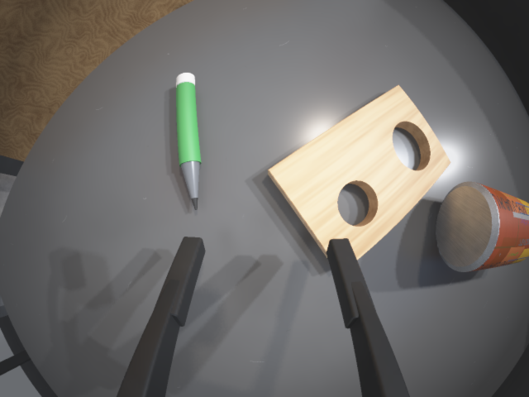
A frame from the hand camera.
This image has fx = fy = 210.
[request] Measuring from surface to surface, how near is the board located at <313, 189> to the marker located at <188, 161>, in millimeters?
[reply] 45mm
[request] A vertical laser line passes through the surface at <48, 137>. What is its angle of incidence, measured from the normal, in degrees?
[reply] 0°
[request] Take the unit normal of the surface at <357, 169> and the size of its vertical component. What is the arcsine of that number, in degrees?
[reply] 90°
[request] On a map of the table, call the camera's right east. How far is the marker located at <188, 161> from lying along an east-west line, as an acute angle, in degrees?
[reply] 80°
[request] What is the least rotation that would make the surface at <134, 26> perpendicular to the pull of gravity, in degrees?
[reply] 90°
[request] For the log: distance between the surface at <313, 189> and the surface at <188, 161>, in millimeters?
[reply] 81mm
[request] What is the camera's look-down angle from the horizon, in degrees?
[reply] 85°
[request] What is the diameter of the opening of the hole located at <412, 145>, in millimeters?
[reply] 40mm
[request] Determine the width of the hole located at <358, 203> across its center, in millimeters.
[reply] 30mm
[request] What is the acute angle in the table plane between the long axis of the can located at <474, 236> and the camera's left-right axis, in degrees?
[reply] 7°
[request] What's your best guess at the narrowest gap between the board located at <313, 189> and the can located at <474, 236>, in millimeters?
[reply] 14mm
